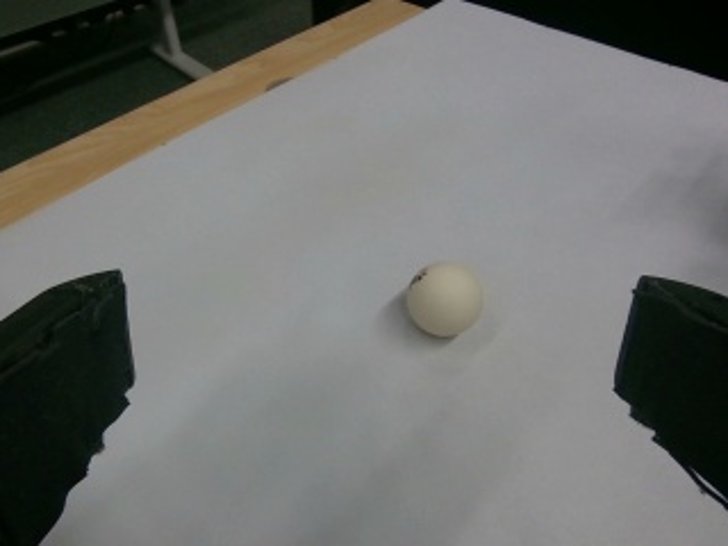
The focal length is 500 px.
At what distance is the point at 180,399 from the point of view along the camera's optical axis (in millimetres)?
245

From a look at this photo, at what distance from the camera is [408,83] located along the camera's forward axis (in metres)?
0.458

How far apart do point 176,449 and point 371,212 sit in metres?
0.194

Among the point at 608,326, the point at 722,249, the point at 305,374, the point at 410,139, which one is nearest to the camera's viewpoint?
the point at 305,374

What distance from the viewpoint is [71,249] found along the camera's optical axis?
308 mm

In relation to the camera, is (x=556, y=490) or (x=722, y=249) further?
(x=722, y=249)

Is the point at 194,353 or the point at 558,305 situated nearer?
the point at 194,353

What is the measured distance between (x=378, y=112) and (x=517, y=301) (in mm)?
215

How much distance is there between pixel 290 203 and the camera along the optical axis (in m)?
0.344

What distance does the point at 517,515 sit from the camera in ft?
0.719

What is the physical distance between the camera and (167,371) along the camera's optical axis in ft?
0.832

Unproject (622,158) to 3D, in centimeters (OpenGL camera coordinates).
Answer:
(19.7, 8.8, -39.3)

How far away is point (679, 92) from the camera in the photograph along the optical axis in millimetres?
458

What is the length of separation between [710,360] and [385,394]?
0.628ft

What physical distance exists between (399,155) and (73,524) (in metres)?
0.309

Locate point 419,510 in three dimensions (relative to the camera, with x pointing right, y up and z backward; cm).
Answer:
(2.4, -10.4, -21.8)

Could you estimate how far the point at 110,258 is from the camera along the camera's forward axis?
30.3 cm

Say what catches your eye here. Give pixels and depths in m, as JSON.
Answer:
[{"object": "ball", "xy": [442, 299], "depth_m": 0.254}]
